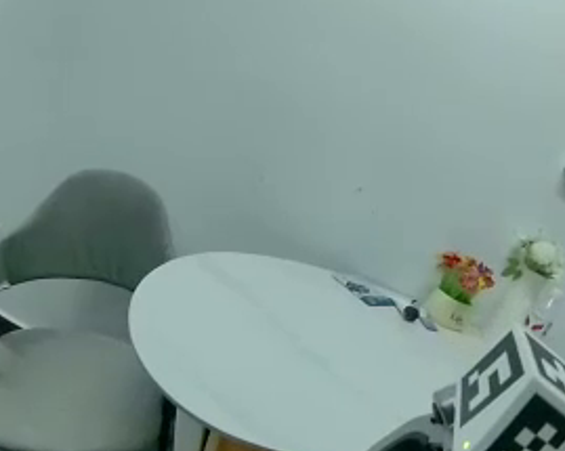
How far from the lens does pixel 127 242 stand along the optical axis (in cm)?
84.2

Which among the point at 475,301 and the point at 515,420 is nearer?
the point at 515,420

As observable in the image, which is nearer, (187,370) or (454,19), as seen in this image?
(187,370)

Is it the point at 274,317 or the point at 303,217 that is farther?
the point at 303,217

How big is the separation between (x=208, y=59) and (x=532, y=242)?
0.97m

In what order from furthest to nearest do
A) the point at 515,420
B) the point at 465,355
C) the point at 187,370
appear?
1. the point at 465,355
2. the point at 187,370
3. the point at 515,420

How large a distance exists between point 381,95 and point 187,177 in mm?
536

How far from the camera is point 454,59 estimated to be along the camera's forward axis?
731mm

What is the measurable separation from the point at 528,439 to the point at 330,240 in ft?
2.48

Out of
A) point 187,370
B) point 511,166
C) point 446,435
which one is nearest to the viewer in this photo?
point 446,435

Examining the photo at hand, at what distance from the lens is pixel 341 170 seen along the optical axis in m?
0.82

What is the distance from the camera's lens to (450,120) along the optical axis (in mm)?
748

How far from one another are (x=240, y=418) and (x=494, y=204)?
80.0 centimetres

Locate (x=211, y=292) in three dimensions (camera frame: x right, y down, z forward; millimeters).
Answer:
(-116, 102, 520)

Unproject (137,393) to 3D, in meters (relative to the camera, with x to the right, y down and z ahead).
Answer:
(-0.342, 0.341, 0.658)

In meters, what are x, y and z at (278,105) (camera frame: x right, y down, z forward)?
(-0.020, -0.302, 0.843)

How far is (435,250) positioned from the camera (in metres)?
0.79

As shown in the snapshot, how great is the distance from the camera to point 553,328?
710 millimetres

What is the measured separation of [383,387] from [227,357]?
0.22m

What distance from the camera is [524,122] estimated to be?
698 millimetres

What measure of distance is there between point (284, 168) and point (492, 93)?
57.6 cm

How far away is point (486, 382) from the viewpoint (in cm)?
13.6

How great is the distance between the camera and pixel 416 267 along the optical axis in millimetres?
801
